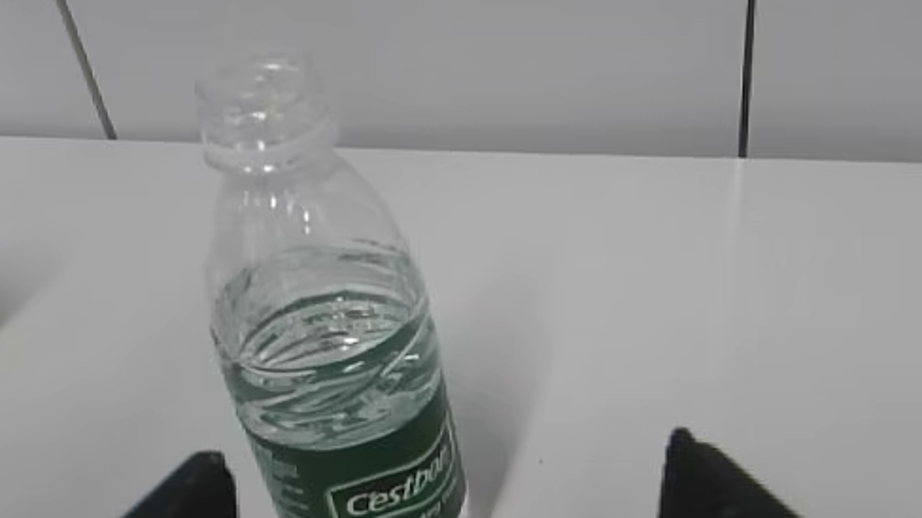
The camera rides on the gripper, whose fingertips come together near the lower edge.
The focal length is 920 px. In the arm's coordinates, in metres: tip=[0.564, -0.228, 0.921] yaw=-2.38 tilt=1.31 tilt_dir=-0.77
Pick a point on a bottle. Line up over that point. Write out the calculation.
Bottle: pixel (333, 360)
Where the gripper would land: below the picture
Gap right in the picture: about -0.036 m
Gap up in the picture: about 0.097 m
Picture right, in the arm's axes = (cos(yaw), sin(yaw)) = (cos(-2.38), sin(-2.38)) = (-0.724, -0.690)
Picture up, in the arm's axes = (-sin(yaw), cos(yaw)) = (0.690, -0.724)
Move = gap right * picture right + gap up * picture up = -0.036 * (-0.724, -0.690) + 0.097 * (0.690, -0.724) = (0.093, -0.045) m
New position = tip + move = (0.564, -0.228) + (0.093, -0.045) = (0.657, -0.273) m
Distance to move = sqrt(0.093^2 + (-0.045)^2) = 0.103 m
Lined up before moving (within 0.02 m)? 0.103 >= 0.02, so no
